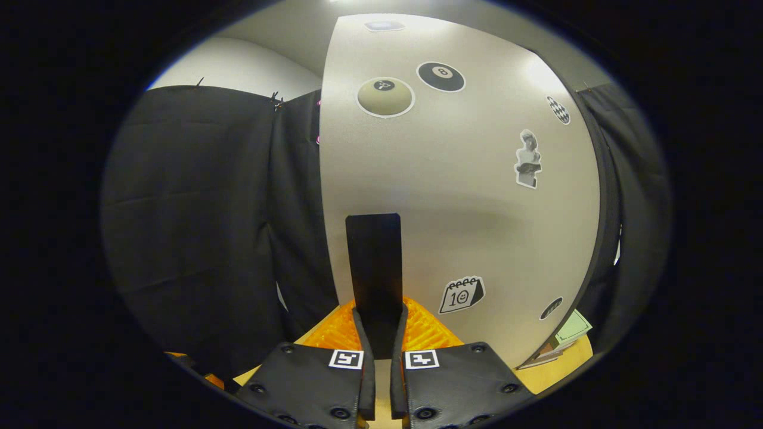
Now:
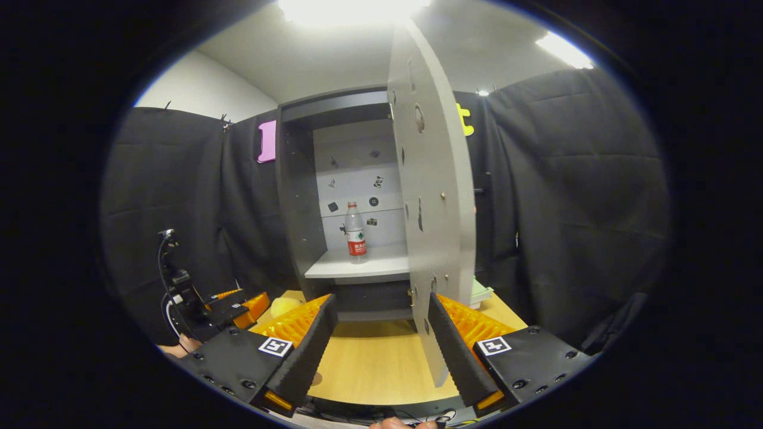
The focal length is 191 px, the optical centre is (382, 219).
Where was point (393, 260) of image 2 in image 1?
hidden
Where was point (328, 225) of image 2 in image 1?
hidden
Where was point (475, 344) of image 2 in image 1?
on the gripper
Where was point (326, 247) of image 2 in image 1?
hidden
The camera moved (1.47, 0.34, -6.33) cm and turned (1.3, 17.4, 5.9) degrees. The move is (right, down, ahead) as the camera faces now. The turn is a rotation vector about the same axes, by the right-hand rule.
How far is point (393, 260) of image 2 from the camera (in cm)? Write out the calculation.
Same point in image 1: hidden, so can't triangulate
Estimated depth ≈ 59.5 cm
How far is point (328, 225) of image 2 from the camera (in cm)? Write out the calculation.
Same point in image 1: hidden, so can't triangulate
Estimated depth ≈ 77.0 cm
